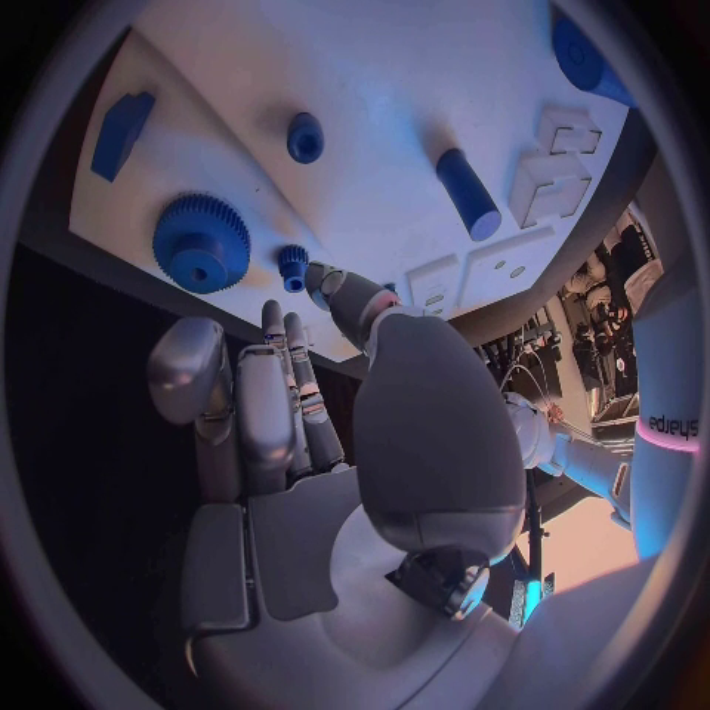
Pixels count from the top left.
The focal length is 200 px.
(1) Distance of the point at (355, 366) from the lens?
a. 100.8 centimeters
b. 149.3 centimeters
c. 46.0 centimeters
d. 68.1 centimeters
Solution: c
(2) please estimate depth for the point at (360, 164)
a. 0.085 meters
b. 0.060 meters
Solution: a
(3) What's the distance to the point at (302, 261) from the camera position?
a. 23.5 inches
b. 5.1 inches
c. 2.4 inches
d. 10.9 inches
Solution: b
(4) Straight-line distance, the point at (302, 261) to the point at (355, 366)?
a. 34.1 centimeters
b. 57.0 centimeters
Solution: a
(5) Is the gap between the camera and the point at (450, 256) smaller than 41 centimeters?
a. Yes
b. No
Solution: a
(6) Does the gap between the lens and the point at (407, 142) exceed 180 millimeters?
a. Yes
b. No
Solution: b
